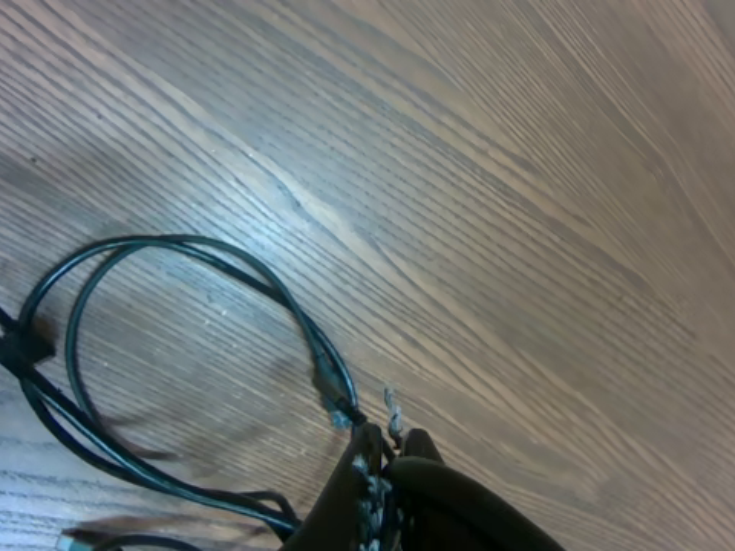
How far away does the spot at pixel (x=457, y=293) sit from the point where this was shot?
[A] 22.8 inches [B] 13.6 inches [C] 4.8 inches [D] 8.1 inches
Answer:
B
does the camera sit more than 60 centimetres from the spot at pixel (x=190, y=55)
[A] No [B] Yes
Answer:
A
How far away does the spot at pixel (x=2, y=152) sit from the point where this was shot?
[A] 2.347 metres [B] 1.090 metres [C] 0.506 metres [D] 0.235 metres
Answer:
D
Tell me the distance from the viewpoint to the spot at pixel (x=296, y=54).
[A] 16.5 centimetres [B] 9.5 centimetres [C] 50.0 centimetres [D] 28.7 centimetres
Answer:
D
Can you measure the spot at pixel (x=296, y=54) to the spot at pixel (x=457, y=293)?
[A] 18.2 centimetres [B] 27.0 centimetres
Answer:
A
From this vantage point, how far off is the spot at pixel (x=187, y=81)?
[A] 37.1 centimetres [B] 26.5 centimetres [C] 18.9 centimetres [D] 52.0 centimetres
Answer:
B
